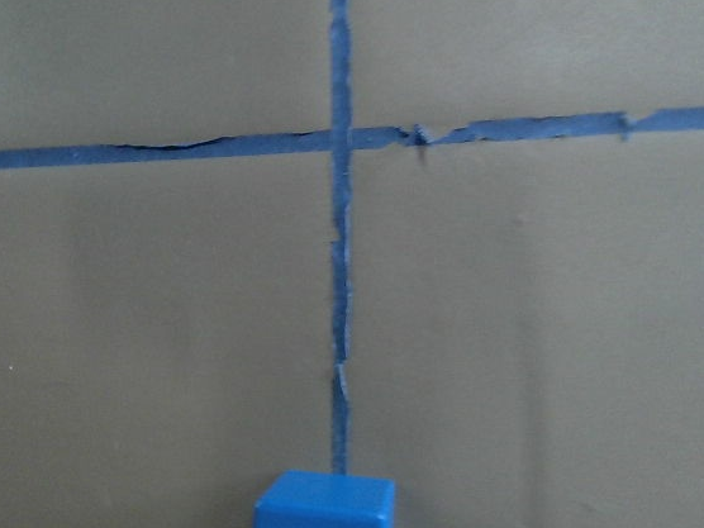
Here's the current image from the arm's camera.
I need to know which of point <699, 471> and point <105, 199> is farther from the camera. Return JSON.
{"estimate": "point <105, 199>"}

How far from point <384, 257> is point <105, 199>? (Unit: centimeters) Return JSON.
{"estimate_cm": 14}

How far from the camera would you say point <508, 442> is? (Unit: centimeters) Return JSON.
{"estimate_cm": 26}

depth of point <400, 210>
(Unit: centimeters) Return JSON.
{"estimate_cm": 27}

Please report the distance between the lens and point <384, 257>. (Unit: centimeters) Return JSON.
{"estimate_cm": 27}

